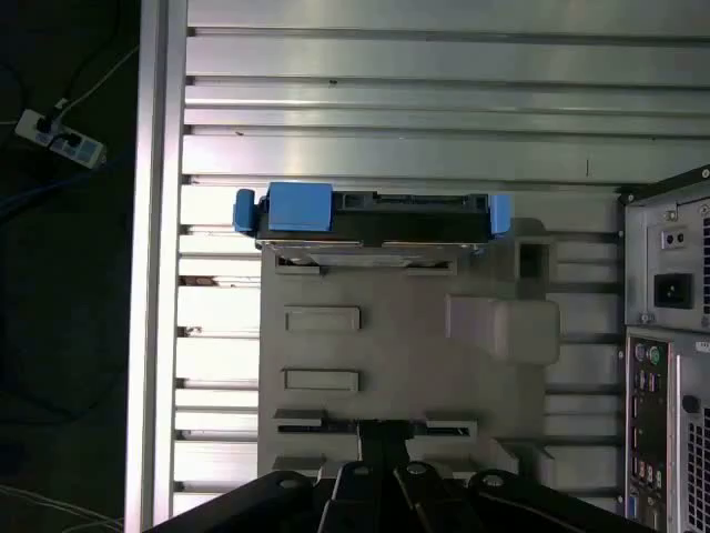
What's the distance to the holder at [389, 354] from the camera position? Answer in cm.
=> 33.3 centimetres
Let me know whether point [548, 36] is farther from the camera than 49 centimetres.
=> No
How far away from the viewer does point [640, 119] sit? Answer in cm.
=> 34.8 centimetres
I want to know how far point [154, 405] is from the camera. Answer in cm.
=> 34.4 centimetres
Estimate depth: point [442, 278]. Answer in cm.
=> 33.4 centimetres
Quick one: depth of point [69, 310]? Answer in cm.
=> 116.7 centimetres
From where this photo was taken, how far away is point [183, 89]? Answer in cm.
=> 34.9 centimetres
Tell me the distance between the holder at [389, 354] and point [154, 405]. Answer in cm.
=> 18.9 centimetres
